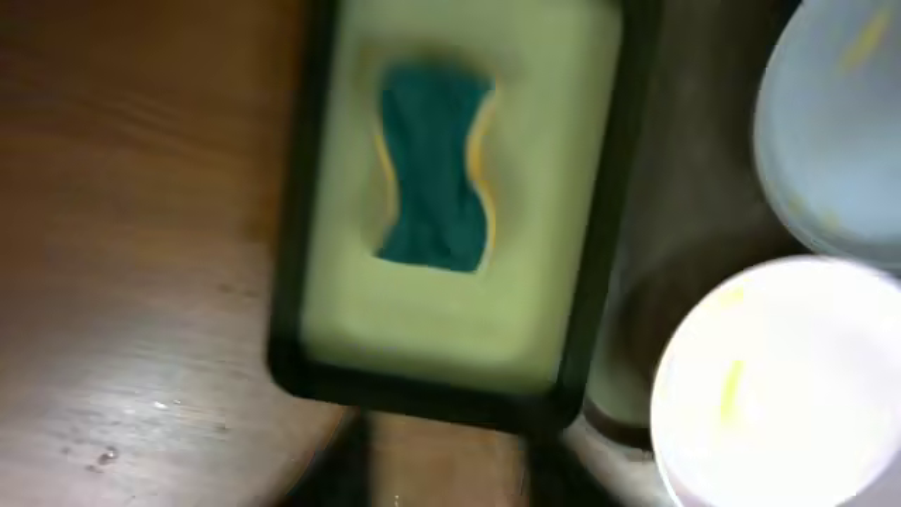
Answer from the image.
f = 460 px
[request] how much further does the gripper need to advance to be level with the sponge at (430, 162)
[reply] 18.2 centimetres
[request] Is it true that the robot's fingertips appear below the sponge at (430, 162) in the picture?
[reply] yes
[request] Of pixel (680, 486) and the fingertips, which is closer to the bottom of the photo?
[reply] pixel (680, 486)
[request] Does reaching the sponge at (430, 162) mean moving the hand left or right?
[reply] left
